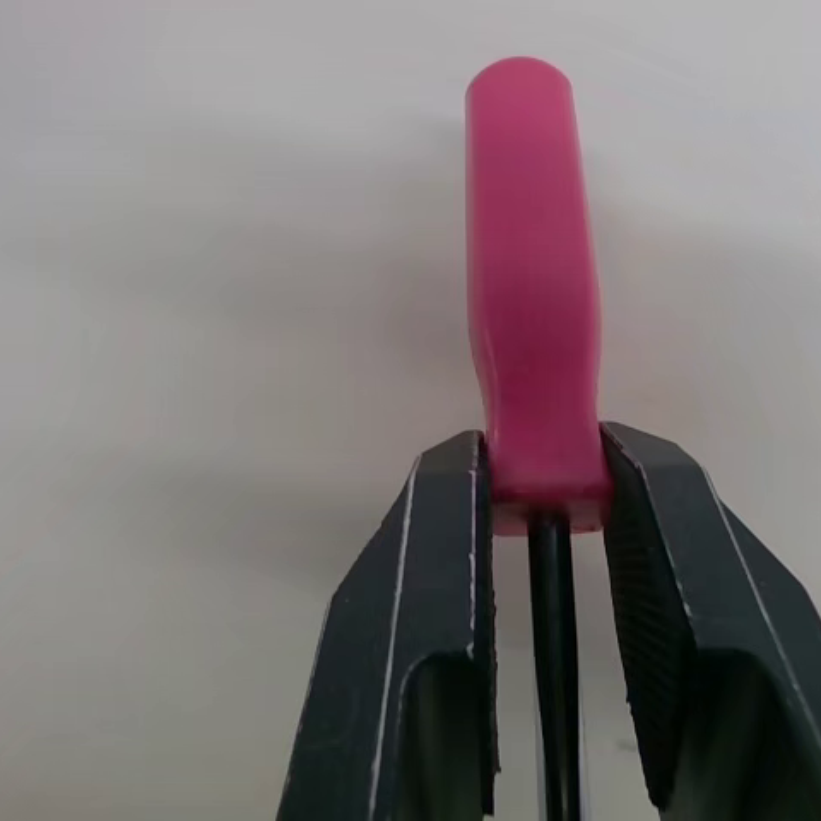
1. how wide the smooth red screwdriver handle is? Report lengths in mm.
I'd put it at 19 mm.
